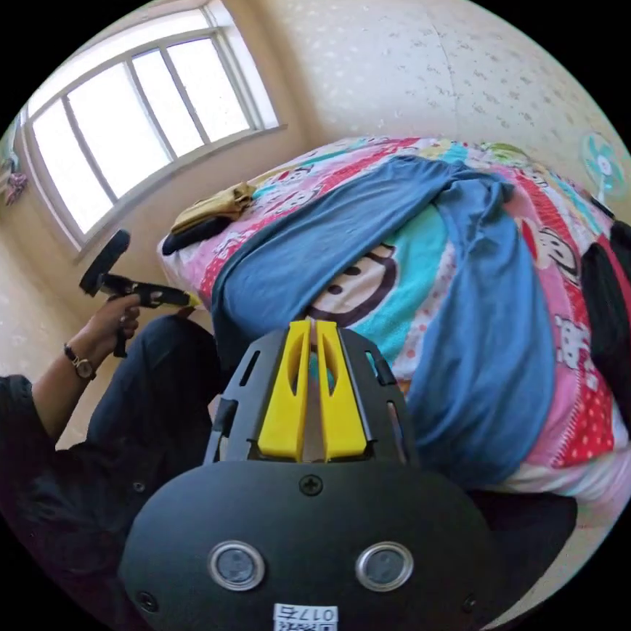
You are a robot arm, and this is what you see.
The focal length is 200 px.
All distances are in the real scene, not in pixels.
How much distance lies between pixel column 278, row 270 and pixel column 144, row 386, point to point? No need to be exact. 0.31 m.
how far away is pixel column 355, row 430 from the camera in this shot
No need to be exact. 0.06 m.
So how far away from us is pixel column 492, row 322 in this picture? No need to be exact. 0.18 m.
